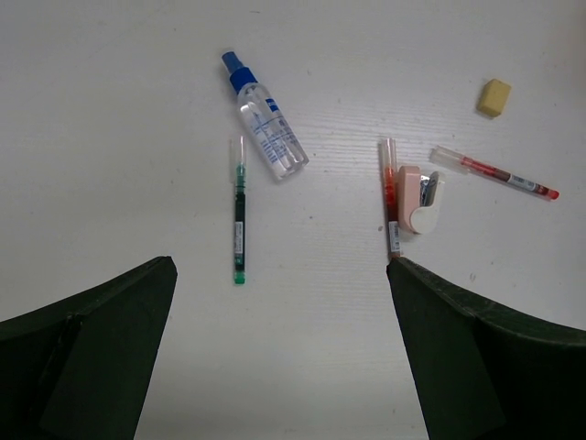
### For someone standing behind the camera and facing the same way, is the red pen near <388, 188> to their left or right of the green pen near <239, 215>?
Right.

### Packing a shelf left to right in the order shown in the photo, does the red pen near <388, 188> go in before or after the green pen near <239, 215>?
After.

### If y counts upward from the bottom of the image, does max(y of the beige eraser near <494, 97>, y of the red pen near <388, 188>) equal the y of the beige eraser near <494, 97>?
Yes.

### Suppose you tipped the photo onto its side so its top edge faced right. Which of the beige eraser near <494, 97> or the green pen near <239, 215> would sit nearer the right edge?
The beige eraser.

